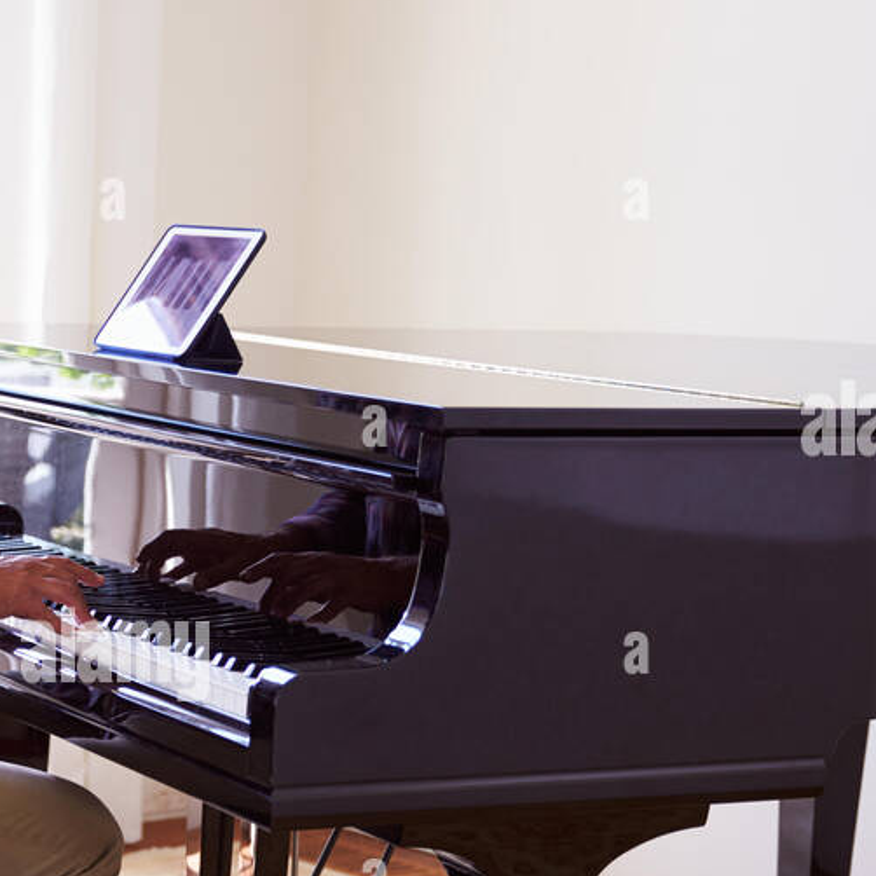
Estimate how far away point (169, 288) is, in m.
2.768
